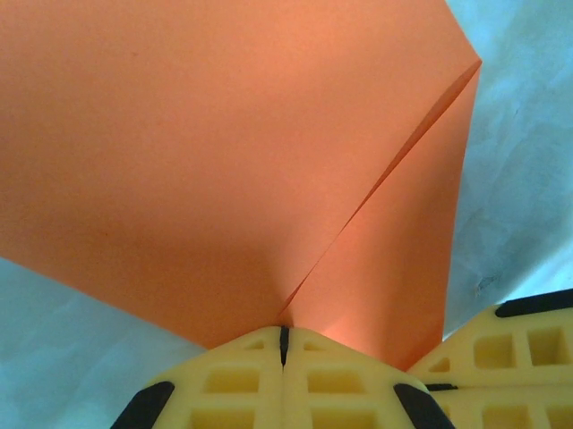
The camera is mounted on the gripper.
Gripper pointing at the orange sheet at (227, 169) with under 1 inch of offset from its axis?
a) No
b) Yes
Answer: a) No
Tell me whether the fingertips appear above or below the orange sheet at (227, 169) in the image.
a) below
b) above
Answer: a) below
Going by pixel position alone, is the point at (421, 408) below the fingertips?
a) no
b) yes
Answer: b) yes
